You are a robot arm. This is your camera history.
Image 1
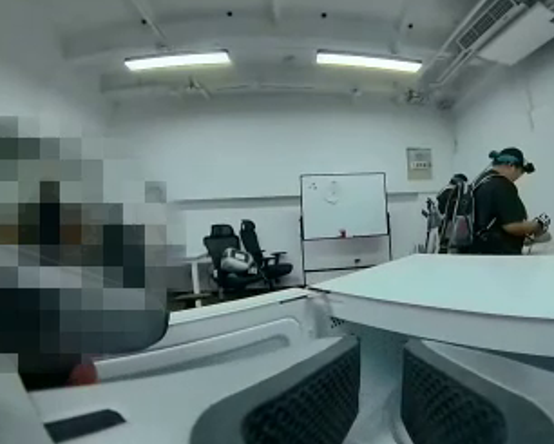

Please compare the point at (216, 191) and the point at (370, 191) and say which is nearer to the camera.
the point at (370, 191)
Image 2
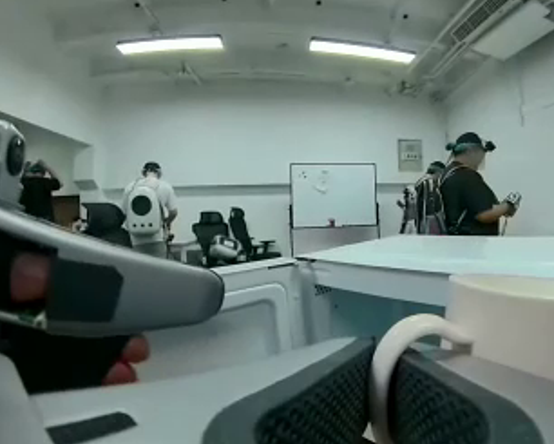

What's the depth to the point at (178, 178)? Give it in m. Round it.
4.2 meters
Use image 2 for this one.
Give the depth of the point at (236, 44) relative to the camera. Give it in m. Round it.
3.5 meters
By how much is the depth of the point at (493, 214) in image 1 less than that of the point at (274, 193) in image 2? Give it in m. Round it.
3.0 meters
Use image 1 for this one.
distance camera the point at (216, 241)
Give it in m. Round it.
3.7 meters
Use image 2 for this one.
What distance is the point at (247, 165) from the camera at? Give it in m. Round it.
4.1 meters
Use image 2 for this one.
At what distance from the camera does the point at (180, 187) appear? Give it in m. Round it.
4.3 meters
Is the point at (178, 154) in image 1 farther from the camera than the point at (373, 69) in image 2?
yep
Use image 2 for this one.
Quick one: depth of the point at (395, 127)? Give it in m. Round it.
3.9 meters
